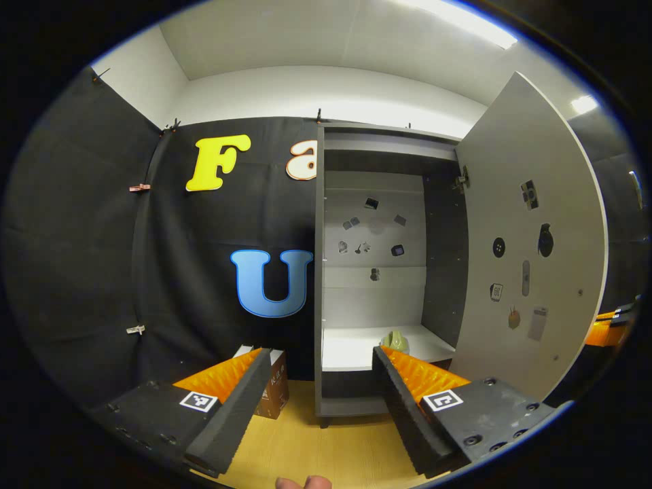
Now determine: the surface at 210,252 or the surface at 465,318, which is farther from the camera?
The surface at 210,252

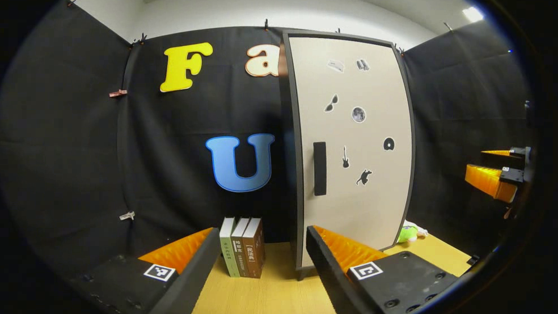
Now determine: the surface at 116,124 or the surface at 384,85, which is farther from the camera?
The surface at 116,124

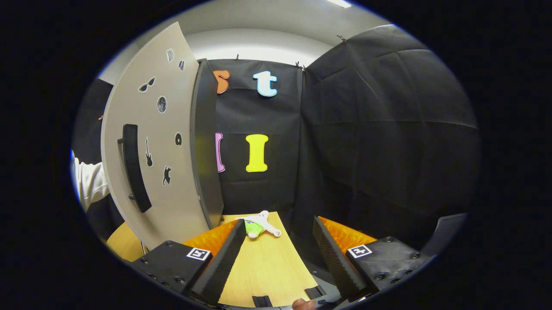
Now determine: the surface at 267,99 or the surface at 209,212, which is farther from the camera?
The surface at 267,99

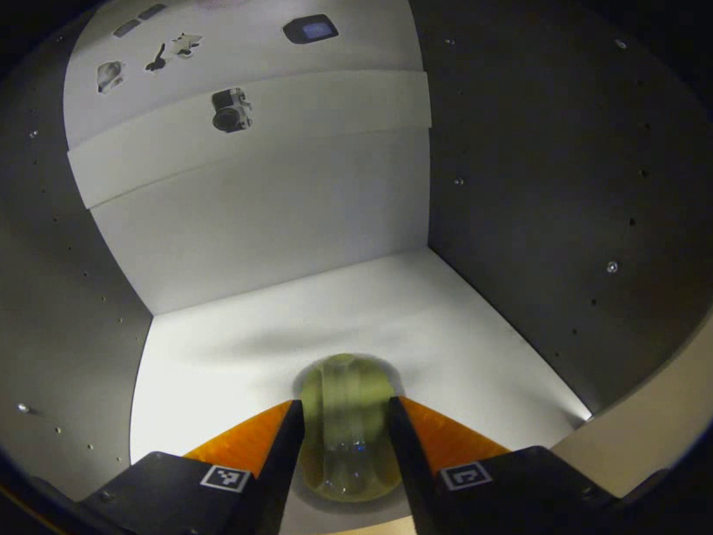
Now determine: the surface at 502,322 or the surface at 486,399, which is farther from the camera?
The surface at 502,322

